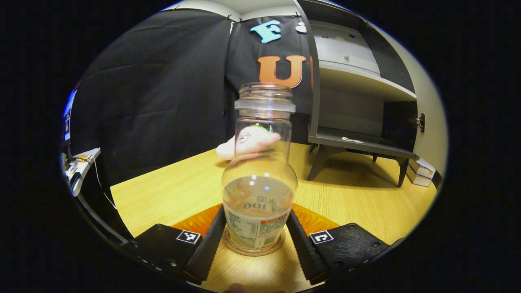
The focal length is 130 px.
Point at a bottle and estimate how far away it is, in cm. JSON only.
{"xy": [259, 177], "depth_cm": 9.0}
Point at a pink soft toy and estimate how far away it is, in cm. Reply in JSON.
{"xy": [255, 137], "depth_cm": 9.2}
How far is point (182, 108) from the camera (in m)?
0.620
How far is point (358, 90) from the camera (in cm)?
30.3
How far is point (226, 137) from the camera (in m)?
0.898
